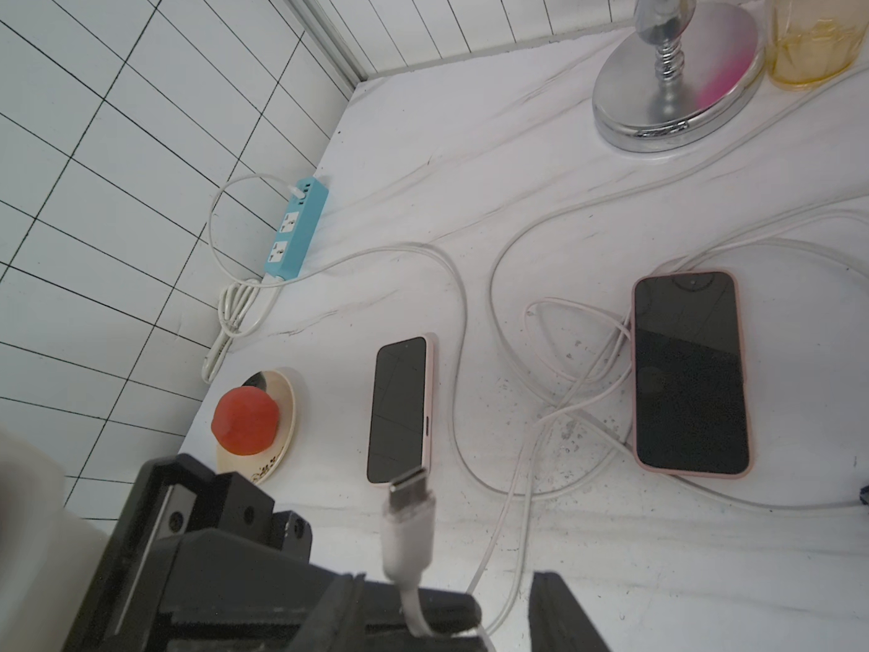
So is the phone at (688, 352) left of the fingers, or right of them?
Answer:
Right
Looking down the gripper's axis, how far ahead of the tips is the phone at (688, 352)? No need to be exact. Say it as you would aloud.
Answer:
Twenty-two centimetres
